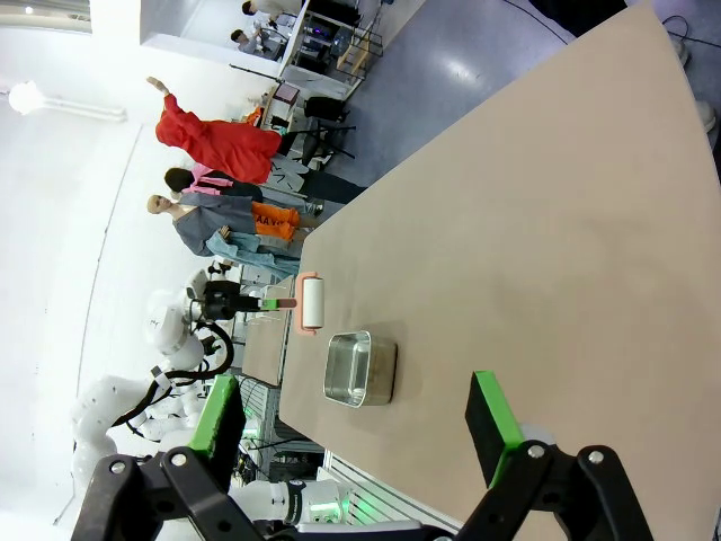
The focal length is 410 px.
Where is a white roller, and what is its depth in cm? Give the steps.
Location: (313, 290)
Endpoints: (313, 278), (313, 328)
Size in pixels = 328 - 278 = 50 px
Physical size ≈ 10.3 cm
Distance = focal length × physical size / size in pixels = 410 × 10.3 / 50 = 84.5 cm
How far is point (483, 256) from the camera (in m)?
0.52
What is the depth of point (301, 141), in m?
4.08
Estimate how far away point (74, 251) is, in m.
4.00
